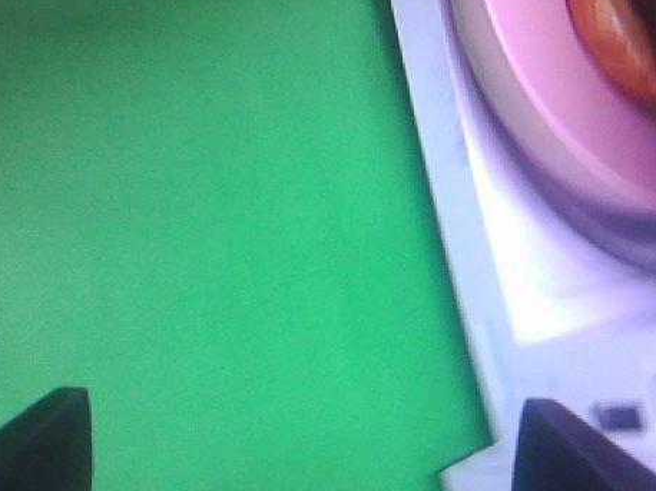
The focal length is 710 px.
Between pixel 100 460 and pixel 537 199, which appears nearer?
pixel 100 460

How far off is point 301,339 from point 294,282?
0.02m

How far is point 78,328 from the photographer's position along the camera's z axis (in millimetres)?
250

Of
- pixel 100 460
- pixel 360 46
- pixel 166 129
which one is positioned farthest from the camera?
pixel 360 46

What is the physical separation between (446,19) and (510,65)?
0.04m

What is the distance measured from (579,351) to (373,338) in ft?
0.29

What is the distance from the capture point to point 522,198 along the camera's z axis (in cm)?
31.1

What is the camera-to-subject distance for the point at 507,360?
276mm

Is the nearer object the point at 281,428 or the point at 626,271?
the point at 281,428

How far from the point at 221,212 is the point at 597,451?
0.21 m

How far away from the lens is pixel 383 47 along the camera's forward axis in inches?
13.82

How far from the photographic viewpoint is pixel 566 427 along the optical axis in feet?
0.35

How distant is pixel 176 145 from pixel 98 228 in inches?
1.87

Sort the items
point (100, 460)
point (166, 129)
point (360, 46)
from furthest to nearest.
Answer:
point (360, 46) → point (166, 129) → point (100, 460)

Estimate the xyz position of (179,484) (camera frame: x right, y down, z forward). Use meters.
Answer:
(-0.052, 0.084, 0.250)

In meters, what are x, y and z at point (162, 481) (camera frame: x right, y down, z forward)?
(-0.058, 0.082, 0.248)

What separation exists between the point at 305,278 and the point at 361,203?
4.7 cm

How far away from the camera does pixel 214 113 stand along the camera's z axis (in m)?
0.30

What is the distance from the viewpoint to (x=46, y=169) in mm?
258

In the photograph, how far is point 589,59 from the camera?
0.34m

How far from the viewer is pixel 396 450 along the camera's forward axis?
11.71 inches

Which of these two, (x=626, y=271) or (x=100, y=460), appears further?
(x=626, y=271)

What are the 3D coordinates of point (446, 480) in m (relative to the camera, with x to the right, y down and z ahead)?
(0.050, 0.100, 0.305)
